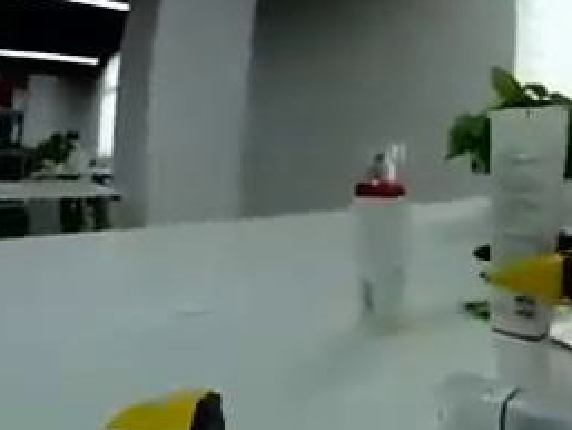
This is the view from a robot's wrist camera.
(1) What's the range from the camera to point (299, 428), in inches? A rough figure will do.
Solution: 10
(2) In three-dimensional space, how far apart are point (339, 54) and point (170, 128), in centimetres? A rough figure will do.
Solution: 133
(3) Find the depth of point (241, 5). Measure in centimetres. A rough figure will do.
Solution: 289
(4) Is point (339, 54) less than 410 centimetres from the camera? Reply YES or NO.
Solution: YES
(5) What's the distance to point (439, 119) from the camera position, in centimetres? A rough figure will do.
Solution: 260
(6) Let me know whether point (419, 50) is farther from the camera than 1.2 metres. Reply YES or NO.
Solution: YES
